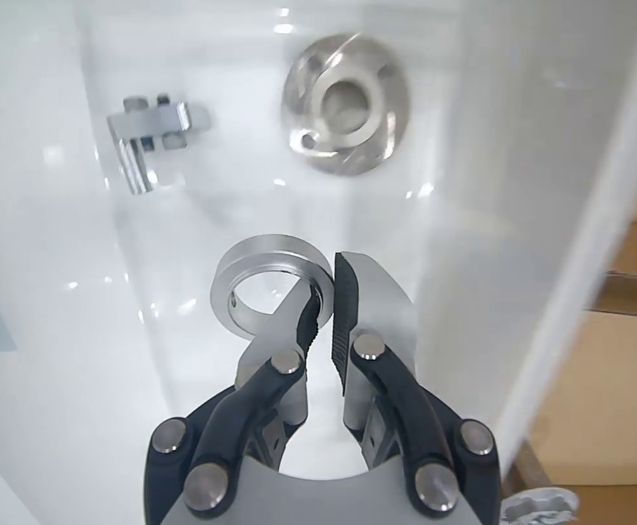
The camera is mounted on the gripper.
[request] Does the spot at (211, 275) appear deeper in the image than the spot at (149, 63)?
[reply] yes
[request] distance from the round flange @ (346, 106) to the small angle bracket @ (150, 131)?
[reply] 8.8 cm
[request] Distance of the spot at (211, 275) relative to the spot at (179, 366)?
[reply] 8.1 cm
